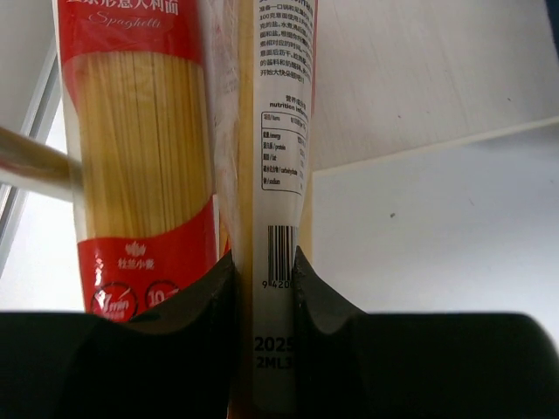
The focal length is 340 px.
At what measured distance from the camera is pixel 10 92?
323 millimetres

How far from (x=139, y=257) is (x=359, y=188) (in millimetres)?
176

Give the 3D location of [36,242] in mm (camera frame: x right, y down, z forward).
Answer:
(-207, 25, 289)

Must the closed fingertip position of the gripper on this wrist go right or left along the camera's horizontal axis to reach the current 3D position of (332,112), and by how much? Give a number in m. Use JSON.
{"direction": "right", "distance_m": 0.039}

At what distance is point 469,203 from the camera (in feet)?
0.872

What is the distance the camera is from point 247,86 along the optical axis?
122 mm

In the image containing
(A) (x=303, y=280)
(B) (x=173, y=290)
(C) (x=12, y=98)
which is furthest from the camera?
(C) (x=12, y=98)

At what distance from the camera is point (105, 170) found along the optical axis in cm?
17.5

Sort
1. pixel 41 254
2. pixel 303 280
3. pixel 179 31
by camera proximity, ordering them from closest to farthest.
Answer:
pixel 303 280 → pixel 179 31 → pixel 41 254

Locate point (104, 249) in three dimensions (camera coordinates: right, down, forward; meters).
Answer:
(-0.082, 0.017, 0.160)

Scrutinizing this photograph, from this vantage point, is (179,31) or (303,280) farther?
(179,31)

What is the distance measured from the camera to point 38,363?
0.103ft

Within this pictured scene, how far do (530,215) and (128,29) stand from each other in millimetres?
307

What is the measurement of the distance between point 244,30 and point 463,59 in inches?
6.53

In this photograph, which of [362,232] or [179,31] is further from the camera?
[362,232]

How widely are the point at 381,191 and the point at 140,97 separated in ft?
0.607

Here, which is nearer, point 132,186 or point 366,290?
point 132,186

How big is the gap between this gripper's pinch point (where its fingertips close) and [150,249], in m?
0.062

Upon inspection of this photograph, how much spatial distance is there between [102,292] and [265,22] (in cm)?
13.2

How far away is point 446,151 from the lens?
0.274 metres

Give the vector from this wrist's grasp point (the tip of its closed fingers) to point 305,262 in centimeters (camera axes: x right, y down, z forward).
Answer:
(1.5, 0.1, -2.9)

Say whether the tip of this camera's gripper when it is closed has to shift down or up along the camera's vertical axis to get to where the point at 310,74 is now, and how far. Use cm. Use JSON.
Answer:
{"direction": "up", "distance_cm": 6.9}

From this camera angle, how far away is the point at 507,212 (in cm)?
26.3

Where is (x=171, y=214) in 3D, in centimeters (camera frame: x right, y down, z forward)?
(-5.7, 0.1, 18.2)

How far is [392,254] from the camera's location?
0.264 metres

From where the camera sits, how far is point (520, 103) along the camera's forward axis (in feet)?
0.695

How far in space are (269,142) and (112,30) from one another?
5.65 inches
